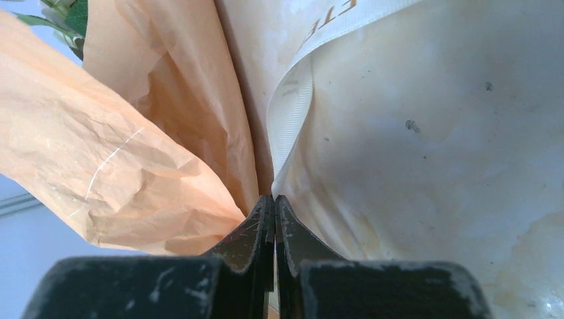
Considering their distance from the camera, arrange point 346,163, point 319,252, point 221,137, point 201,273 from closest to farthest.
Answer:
1. point 201,273
2. point 319,252
3. point 346,163
4. point 221,137

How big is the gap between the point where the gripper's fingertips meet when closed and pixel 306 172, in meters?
0.025

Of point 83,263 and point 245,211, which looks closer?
point 83,263

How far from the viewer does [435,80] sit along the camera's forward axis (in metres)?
0.091

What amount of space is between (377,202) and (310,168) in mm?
44

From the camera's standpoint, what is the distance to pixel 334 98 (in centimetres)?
12.9

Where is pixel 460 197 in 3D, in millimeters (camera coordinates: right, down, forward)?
(59, 12, 95)

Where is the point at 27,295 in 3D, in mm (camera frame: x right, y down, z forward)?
(-557, 293, 623)

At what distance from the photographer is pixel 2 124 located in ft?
0.478

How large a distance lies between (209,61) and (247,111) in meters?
0.043

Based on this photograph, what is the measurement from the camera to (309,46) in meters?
0.120

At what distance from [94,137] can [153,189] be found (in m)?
0.042

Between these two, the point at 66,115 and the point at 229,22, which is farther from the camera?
the point at 229,22

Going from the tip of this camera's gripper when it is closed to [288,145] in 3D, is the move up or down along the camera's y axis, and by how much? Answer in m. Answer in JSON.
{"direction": "up", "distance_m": 0.029}

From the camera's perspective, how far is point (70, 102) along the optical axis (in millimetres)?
141

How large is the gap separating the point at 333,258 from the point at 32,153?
168 millimetres

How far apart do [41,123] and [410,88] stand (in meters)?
0.174

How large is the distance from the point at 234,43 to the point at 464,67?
140mm

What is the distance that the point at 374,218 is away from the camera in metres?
0.129

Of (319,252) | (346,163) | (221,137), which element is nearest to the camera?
(319,252)

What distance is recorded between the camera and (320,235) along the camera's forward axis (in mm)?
167

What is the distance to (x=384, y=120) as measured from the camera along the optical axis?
110mm

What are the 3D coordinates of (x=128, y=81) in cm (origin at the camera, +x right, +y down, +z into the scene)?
(-10.6, -5.5, 19.6)

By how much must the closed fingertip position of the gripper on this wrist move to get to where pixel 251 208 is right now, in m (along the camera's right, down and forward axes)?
(-0.015, 0.008, 0.028)

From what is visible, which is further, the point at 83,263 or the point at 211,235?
the point at 211,235

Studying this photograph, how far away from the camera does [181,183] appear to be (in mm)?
172

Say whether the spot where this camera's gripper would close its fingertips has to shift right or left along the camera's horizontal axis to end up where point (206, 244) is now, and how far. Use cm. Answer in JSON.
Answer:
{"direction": "left", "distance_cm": 4.6}
